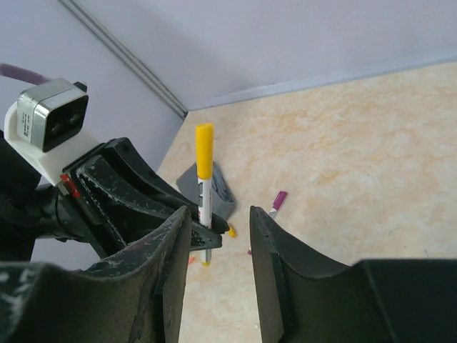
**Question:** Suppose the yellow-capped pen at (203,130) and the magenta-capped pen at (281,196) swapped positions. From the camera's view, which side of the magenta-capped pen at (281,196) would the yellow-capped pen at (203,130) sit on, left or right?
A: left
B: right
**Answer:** B

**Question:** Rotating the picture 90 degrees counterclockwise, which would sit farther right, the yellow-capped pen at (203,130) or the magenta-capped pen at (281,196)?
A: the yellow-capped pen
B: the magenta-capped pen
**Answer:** B

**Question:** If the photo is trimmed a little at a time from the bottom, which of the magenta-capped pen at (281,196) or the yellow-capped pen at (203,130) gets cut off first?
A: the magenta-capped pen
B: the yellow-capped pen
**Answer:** A

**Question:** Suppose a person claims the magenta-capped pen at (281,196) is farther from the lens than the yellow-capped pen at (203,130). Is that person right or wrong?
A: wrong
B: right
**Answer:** B

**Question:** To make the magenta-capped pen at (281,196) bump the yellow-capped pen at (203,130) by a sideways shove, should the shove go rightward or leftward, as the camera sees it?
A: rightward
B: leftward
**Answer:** B

